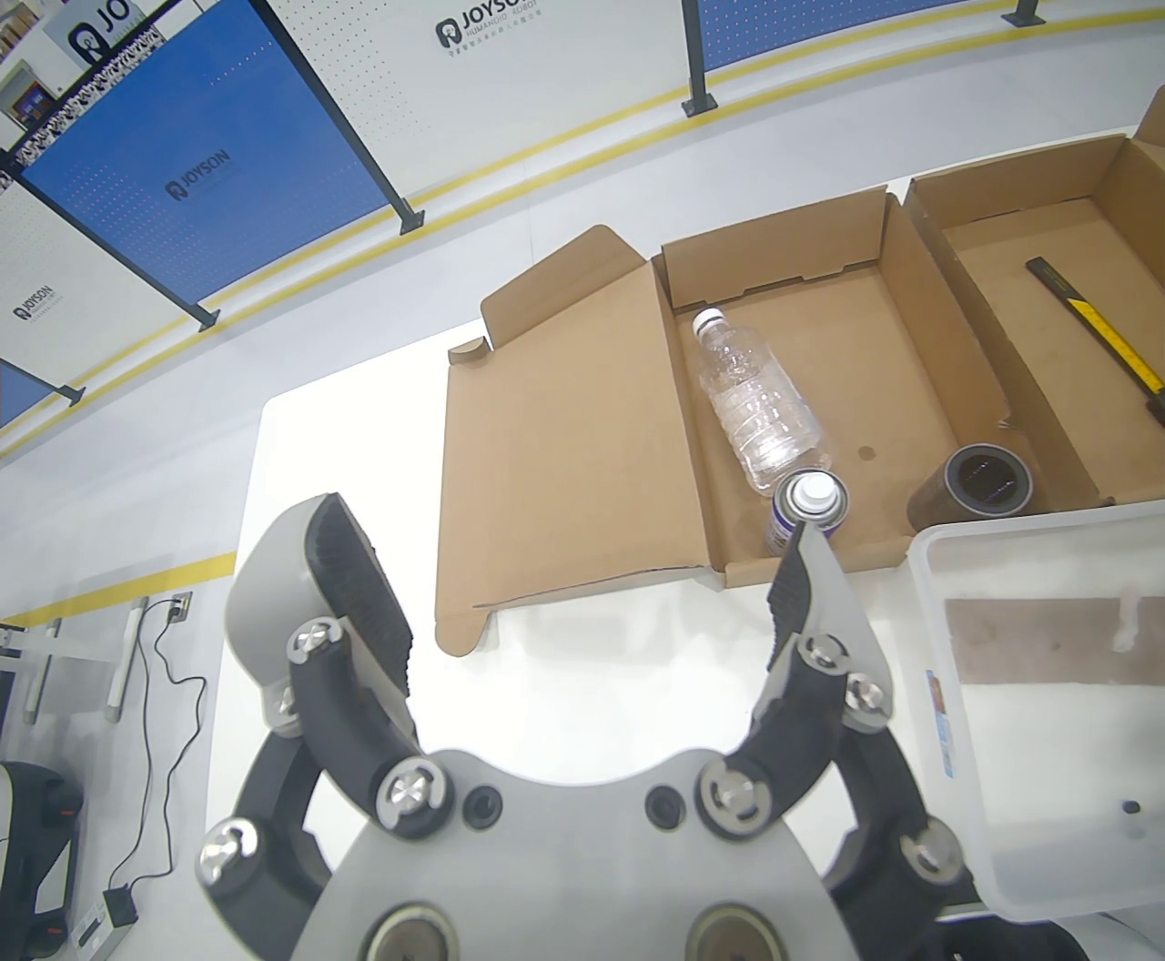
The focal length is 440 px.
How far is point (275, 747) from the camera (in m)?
0.076
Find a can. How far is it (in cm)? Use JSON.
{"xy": [811, 495], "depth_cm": 26.0}
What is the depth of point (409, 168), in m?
2.035
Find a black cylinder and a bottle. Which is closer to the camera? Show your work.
Black cylinder: at (980, 481), depth ≈ 27.4 cm
Bottle: at (770, 425), depth ≈ 33.7 cm
Depths: 27.4 < 33.7
Closer: black cylinder
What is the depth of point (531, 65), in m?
1.729
